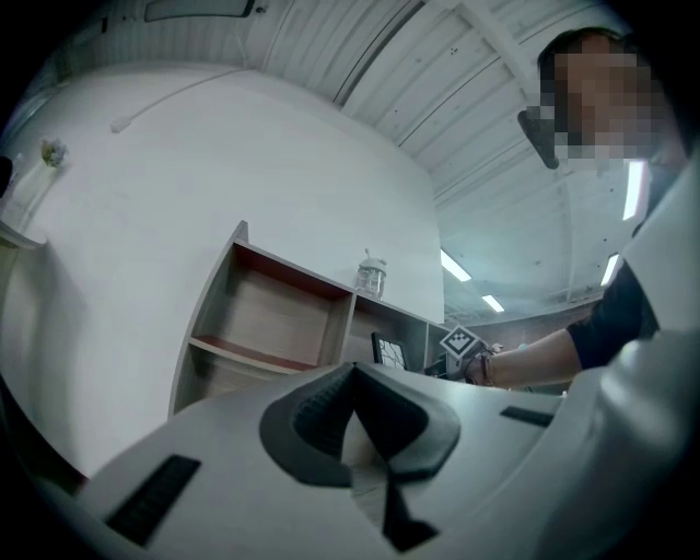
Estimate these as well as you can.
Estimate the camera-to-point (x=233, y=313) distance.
14.5 in

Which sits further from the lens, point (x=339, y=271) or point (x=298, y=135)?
point (x=298, y=135)

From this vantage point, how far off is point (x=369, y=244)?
27.1 in

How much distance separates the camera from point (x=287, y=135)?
25.0 in

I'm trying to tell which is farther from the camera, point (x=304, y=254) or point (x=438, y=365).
point (x=304, y=254)

